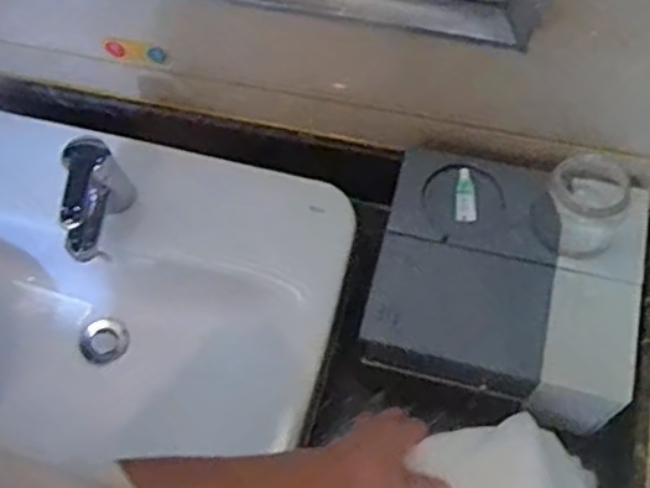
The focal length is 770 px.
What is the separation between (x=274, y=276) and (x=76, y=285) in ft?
0.798

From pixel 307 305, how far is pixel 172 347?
0.603 ft

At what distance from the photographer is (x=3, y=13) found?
81.6 centimetres

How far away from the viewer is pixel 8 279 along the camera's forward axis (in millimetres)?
874

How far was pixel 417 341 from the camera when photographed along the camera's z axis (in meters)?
0.750

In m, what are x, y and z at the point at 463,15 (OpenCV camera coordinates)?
(0.117, -0.192, 0.654)

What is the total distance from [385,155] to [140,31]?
11.45 inches

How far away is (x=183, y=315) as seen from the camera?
2.890ft

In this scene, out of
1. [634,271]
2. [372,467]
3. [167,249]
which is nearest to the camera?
[372,467]

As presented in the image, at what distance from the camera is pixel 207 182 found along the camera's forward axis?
34.18 inches

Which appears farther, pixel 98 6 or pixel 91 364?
pixel 91 364

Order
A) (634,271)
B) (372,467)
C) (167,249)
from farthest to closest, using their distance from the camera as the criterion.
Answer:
(167,249), (634,271), (372,467)

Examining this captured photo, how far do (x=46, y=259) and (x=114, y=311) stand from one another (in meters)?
0.099

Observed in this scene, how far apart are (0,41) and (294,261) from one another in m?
0.421

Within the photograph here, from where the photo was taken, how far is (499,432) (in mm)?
700

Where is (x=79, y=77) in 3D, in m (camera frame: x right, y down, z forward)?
(-0.288, -0.195, 0.890)

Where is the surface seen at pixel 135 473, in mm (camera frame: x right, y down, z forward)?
(-124, 150, 497)

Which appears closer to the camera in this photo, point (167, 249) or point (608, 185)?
point (608, 185)

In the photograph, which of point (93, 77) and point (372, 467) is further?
point (93, 77)

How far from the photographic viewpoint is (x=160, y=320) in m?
0.891

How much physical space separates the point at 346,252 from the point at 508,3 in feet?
0.981

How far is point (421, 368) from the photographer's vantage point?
0.764 meters

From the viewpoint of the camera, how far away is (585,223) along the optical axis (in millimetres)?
766
